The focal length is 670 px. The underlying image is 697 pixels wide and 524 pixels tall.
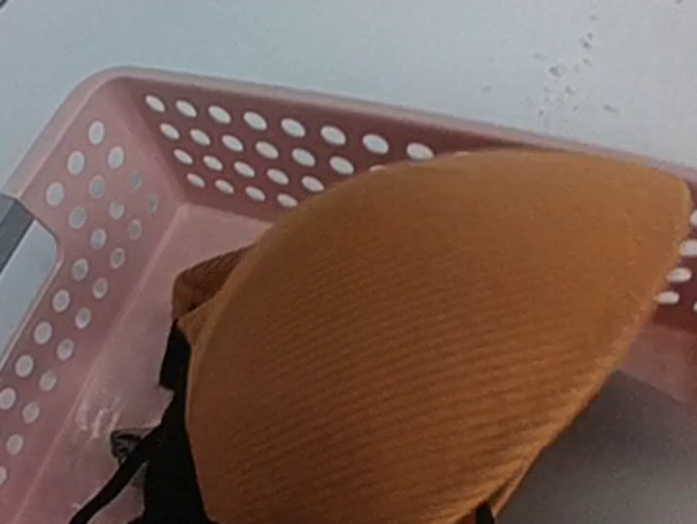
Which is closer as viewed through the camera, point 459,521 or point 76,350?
point 459,521

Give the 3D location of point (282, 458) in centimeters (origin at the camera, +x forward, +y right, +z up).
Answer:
(9.0, -0.9, -2.8)

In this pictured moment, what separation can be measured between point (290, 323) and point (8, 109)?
0.349 metres

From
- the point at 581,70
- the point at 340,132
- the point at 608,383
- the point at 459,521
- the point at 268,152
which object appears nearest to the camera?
the point at 459,521

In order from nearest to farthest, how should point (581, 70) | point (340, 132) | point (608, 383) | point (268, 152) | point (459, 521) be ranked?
point (459, 521)
point (608, 383)
point (340, 132)
point (268, 152)
point (581, 70)

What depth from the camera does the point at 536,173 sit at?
102 mm

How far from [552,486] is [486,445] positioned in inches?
3.25

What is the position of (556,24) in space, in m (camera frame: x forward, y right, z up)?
(0.315, 0.109, 0.120)

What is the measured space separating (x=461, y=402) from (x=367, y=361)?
1.4cm

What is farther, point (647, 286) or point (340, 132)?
point (340, 132)

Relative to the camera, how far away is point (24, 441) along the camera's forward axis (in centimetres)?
23.2

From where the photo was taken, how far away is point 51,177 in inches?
8.64

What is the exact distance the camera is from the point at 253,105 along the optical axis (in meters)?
0.215

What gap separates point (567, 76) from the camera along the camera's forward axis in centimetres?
29.7

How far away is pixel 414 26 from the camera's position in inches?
13.05

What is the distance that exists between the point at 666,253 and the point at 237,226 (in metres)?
0.216

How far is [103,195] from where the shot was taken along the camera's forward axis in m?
0.246

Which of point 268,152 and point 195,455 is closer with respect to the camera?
point 195,455

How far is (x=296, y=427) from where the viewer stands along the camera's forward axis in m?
0.091

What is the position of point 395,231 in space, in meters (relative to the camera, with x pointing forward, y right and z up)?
(0.099, 0.007, 0.004)

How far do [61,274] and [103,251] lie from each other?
2.4cm

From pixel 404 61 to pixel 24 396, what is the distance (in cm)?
23.3

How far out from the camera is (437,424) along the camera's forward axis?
8.3cm
